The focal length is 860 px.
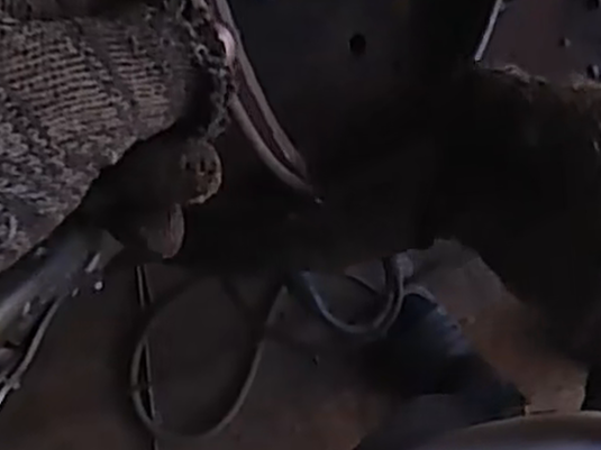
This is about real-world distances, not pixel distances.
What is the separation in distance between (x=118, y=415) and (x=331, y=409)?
0.35 m

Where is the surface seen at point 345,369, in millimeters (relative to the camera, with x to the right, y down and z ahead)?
(67, 212, 1258)

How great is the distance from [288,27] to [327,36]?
1.8 centimetres

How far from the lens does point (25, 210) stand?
0.23m

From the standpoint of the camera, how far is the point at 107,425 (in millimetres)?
1392

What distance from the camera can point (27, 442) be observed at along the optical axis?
137.3 cm

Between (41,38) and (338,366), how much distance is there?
1067 millimetres

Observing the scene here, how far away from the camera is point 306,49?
0.40 m

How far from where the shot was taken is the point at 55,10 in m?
0.25

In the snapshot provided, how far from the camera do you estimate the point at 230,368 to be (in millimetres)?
1257

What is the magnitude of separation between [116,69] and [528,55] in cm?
20.5

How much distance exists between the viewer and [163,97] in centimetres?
24.9

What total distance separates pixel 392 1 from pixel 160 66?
0.17 m

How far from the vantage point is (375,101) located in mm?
388

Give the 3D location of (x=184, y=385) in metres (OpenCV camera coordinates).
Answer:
(-0.165, 0.234, 1.275)

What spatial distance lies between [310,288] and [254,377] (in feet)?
1.40

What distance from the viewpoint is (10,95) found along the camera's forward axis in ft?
0.73

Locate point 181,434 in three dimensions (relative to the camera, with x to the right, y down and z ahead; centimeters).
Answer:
(-17.3, 31.1, 129.7)
